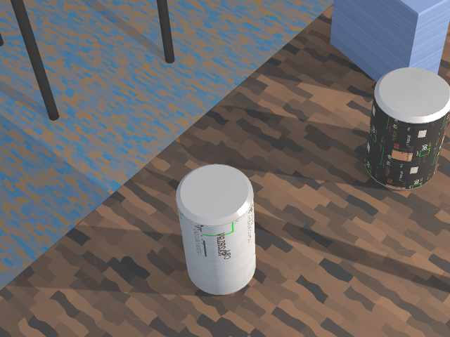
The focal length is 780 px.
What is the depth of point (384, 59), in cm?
86.3
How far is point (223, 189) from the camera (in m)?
0.66
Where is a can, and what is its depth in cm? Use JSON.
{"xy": [217, 227], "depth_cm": 64.3}
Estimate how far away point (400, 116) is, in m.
0.72
